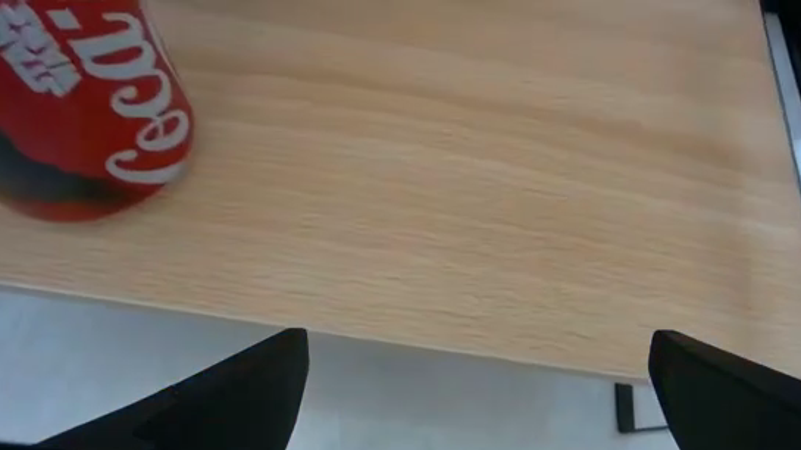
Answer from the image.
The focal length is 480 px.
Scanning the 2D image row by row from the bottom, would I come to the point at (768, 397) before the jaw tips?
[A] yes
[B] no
A
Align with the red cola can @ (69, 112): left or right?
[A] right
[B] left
B
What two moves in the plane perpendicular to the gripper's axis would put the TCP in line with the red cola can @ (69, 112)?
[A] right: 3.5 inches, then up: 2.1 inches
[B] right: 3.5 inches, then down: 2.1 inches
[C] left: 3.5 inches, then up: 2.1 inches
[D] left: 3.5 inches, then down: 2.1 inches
C
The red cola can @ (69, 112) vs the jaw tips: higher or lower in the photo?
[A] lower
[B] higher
B
